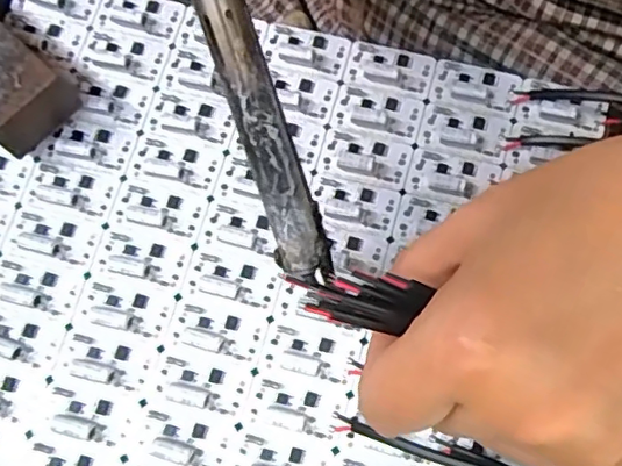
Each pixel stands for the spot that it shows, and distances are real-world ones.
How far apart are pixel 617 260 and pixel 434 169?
0.12 m

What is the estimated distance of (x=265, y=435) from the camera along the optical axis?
0.23 metres

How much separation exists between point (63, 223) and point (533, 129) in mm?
183

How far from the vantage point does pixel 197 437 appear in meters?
0.23

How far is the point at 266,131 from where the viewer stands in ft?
0.64

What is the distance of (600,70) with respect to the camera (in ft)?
0.87

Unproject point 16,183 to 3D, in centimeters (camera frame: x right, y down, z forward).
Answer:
(-11.0, -1.7, 27.3)

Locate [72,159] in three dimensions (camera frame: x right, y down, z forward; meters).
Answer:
(-0.090, -0.026, 0.274)

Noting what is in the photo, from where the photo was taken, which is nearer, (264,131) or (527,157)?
(264,131)

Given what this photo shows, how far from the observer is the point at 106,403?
23.7 cm

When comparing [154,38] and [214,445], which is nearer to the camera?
[214,445]

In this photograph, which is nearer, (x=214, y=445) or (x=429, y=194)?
(x=214, y=445)

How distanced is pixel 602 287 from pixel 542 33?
16.3 cm

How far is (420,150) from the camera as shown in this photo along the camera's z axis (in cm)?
25.8

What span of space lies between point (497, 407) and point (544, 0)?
187 millimetres

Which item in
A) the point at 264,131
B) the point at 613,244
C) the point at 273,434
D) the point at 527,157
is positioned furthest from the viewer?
the point at 527,157

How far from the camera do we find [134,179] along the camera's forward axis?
0.27 metres

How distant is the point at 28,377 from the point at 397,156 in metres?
0.16

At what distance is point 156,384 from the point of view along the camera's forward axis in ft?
0.78

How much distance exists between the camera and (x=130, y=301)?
250 millimetres

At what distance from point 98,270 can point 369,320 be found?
0.12 meters

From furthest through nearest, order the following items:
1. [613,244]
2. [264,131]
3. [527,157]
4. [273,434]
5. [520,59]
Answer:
1. [520,59]
2. [527,157]
3. [273,434]
4. [264,131]
5. [613,244]

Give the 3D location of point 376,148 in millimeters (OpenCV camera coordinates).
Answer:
(26, -32, 259)
